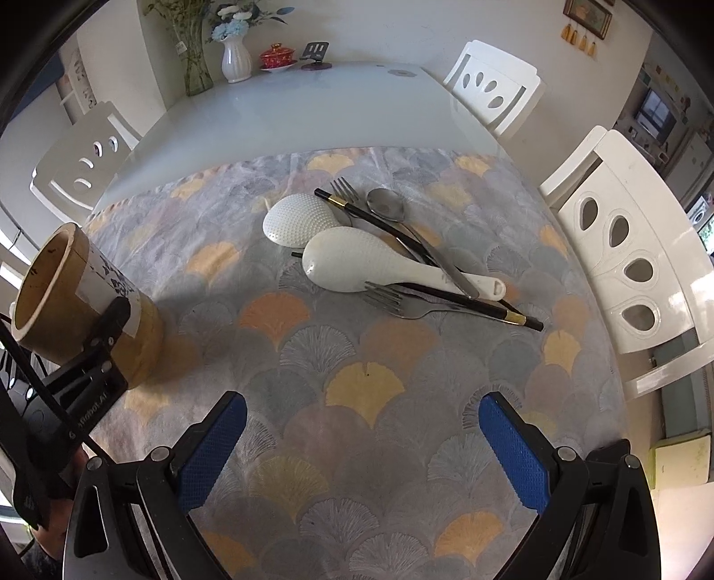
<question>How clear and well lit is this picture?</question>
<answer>The scene is fairly clear and lit well enough to see the table, with dark, curved corners from the wide lens.</answer>
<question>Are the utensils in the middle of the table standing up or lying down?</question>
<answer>Lying down in a pile</answer>
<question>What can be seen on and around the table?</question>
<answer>Spoons, forks, chopsticks, a wooden holder, a patterned cloth, vases, white chairs</answer>
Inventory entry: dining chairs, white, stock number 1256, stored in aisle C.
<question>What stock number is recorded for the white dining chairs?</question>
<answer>1256</answer>
<question>Depth to the fan-patterned cloth located at (357, 379), please.</question>
<answer>Estimated at 7.9 inches.</answer>
<question>How far into the scene is the spoon located at (388, 203), counting from the camera?</question>
<answer>I'd estimate 10.8 inches.</answer>
